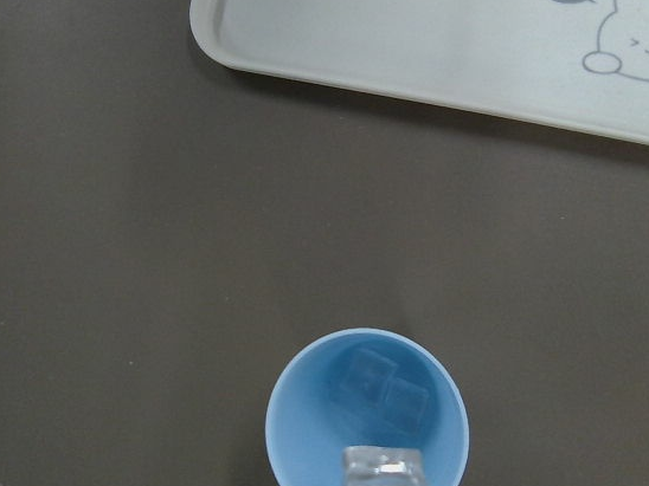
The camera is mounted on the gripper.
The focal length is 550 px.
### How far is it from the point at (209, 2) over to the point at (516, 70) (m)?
0.178 m

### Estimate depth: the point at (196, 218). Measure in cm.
31.1 cm

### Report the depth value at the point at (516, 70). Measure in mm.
289 mm

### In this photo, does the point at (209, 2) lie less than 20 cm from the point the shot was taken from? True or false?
false

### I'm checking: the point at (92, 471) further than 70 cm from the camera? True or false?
false

